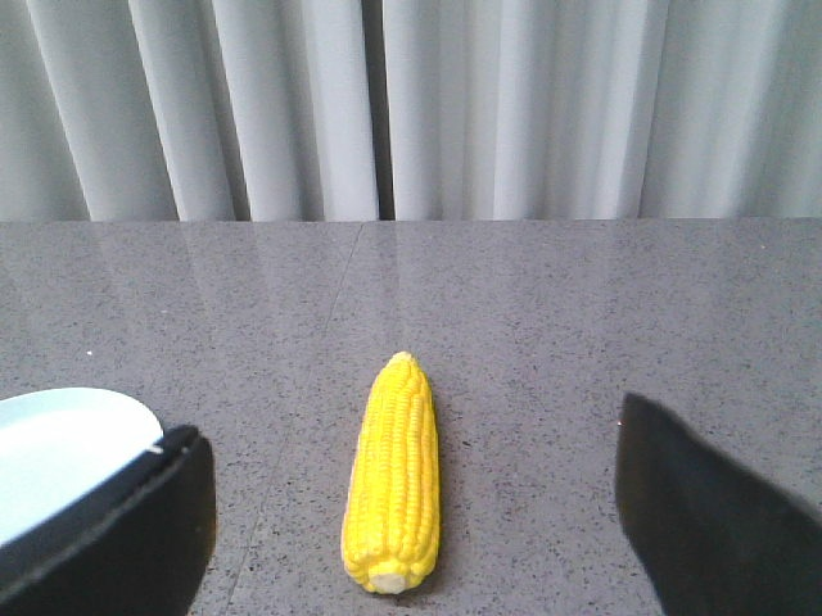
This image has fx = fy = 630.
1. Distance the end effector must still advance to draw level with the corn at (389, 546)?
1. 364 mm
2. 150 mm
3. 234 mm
2.
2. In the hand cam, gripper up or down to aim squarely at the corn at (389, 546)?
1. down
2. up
1.
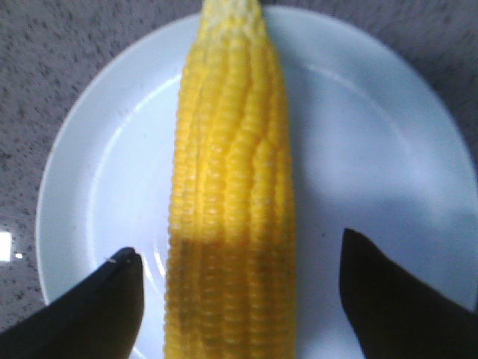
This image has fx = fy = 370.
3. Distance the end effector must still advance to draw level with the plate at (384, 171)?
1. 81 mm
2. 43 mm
2.
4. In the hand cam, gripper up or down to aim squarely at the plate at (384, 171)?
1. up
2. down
1.
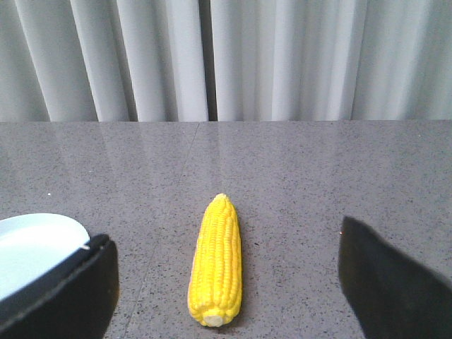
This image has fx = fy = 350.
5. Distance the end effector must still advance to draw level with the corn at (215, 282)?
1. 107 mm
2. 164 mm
2.
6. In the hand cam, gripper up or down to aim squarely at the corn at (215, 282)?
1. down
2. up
1.
